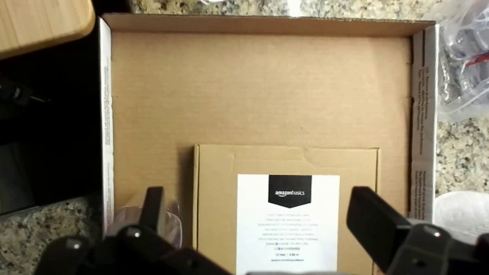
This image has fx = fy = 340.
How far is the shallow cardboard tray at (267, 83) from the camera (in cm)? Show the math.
Physical span ≈ 40.6 cm
Edge pixels: (102, 128), (434, 135)
Span in the image = √((434 − 102)² + (135 − 128)²) = 332 px
Distance from the camera = focal length × physical span / span in the image = 340 × 40.6 / 332 = 41.6 cm
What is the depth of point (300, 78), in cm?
43.9
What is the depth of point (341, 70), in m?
0.44
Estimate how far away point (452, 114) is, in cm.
42.6
